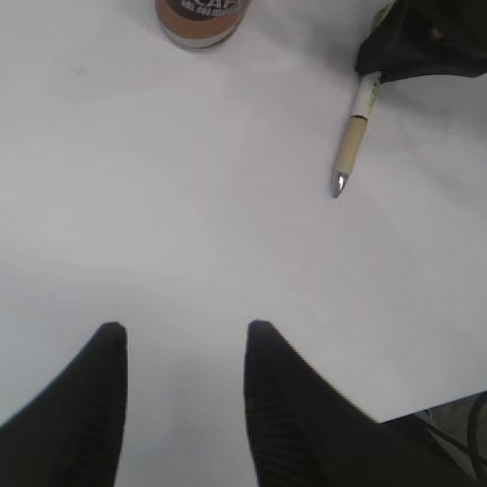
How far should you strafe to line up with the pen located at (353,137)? 11.0 cm to the right.
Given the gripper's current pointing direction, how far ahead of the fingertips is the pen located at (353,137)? 22.3 cm.
